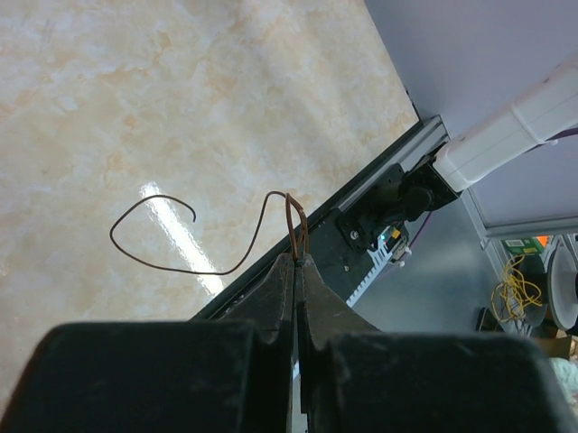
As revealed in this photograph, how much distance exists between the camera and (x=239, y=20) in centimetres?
47.3

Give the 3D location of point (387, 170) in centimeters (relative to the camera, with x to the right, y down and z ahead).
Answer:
(16.4, -8.0, 61.2)

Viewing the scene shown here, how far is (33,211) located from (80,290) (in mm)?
81

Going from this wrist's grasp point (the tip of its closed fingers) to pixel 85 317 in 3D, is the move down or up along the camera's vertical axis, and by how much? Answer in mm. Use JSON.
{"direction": "down", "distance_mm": 73}

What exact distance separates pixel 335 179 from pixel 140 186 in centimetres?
28.6

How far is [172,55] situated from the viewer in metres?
0.406

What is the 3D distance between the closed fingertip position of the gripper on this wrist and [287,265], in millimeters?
23

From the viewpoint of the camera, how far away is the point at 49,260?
1.010ft

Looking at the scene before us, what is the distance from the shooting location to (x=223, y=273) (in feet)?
1.334

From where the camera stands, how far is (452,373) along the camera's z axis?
0.101 feet

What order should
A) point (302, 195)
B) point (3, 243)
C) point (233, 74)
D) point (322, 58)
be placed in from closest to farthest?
point (3, 243)
point (233, 74)
point (302, 195)
point (322, 58)

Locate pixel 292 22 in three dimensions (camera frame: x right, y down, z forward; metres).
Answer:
(-0.002, -0.297, 0.533)

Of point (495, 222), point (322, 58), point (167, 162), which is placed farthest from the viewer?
point (495, 222)

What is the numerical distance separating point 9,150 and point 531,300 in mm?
979

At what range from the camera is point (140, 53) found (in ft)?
1.260

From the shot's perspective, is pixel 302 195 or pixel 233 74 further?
pixel 302 195

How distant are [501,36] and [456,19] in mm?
85

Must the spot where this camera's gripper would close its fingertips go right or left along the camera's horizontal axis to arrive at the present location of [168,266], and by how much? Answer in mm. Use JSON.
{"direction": "left", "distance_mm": 133}

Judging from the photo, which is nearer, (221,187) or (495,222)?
(221,187)

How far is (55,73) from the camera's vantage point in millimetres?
331

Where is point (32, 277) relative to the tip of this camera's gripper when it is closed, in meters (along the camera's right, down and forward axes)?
(-0.225, 0.033, 0.150)

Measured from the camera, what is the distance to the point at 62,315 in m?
0.308

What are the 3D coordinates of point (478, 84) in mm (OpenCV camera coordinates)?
(358, -258, 678)

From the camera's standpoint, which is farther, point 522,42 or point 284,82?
point 522,42

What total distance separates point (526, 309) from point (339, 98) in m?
0.683

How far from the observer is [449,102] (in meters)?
0.730

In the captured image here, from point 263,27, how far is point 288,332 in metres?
0.518
